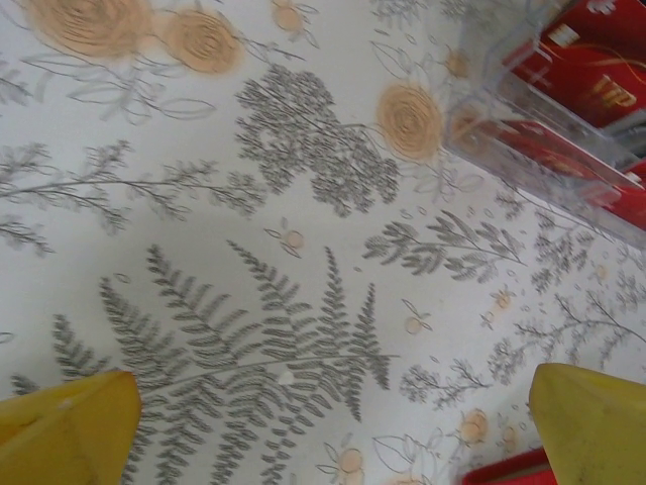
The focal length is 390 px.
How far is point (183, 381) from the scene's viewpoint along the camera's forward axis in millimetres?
146

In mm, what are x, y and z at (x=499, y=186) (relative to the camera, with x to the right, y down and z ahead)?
(101, -33, 229)

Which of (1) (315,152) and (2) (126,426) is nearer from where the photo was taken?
(2) (126,426)

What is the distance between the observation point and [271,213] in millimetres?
168

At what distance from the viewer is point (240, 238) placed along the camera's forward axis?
0.161 m

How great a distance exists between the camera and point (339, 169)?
184 millimetres

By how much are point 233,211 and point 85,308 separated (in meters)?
0.063

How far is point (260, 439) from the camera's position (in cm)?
15.6

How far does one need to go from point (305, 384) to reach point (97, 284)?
0.294ft

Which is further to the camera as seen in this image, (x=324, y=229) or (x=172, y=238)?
(x=324, y=229)

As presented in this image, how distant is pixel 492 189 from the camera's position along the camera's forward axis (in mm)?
227

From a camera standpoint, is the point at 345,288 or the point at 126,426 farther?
the point at 345,288

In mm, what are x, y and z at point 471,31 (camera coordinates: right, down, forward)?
(87, -126, 233)

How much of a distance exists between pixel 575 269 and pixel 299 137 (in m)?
0.200

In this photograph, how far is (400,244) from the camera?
0.638 ft

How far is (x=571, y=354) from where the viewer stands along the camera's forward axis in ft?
0.793

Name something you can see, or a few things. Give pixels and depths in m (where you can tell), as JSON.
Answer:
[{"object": "clear tray", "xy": [505, 111]}, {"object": "credit cards", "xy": [596, 71], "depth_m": 0.200}]

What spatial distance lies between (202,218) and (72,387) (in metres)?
0.083
